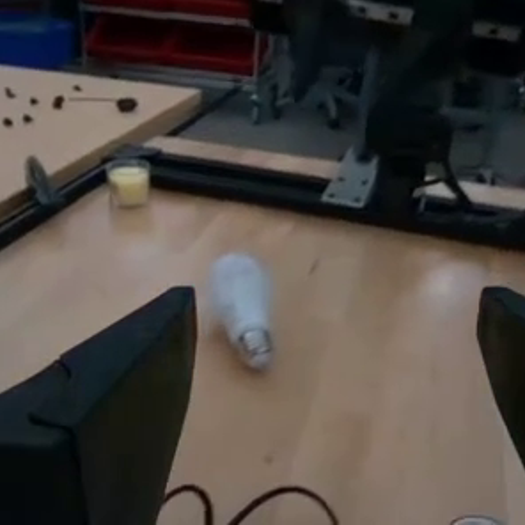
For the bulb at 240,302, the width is 0.044m.
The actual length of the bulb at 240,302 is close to 0.086m.
